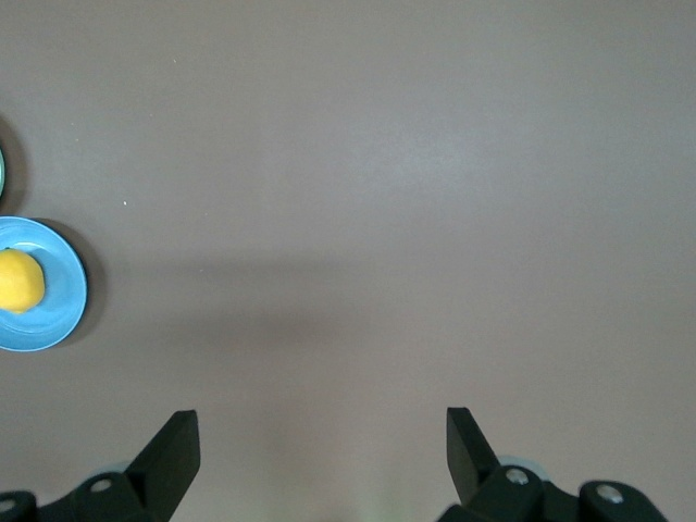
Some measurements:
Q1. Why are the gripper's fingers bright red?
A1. They aren't red; they're black.

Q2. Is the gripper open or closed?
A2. Open

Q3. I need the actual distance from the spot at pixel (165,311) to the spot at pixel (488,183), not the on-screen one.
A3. 0.509 m

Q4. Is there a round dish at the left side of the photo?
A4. Yes, there is.

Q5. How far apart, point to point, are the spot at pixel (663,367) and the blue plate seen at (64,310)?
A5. 0.906 m

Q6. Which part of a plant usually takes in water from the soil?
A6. The roots

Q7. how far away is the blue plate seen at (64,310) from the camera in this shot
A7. 0.621 m

